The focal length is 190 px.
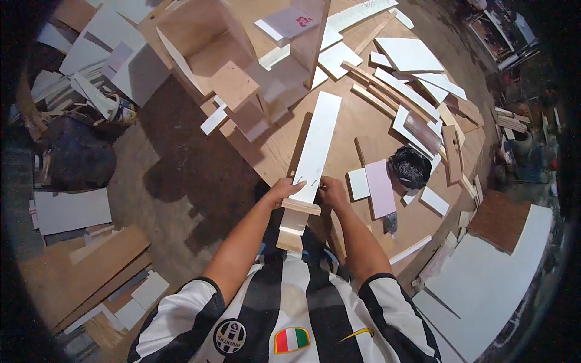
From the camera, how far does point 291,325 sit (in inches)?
9.27

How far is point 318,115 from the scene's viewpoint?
1.991 feet

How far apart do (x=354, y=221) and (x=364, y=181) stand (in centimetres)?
24.0

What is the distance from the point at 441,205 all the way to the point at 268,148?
0.849 meters

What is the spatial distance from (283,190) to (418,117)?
67.1 cm

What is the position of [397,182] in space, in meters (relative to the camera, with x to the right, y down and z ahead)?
(0.449, 0.031, 0.669)

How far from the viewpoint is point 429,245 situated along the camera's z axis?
1.418 meters

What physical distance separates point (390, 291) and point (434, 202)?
60.9cm

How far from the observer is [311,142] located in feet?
2.000

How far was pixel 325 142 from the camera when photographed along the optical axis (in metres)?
0.604

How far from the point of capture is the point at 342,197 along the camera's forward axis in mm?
576

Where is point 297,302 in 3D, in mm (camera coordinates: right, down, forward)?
(17, 255, 307)

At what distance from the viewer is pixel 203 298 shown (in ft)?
0.776

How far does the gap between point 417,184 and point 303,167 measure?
20.02 inches

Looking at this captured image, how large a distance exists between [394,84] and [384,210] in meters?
0.553

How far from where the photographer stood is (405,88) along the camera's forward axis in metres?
0.654

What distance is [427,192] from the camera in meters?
0.654

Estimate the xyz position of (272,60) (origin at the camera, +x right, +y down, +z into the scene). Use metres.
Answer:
(-0.066, -0.466, 0.654)
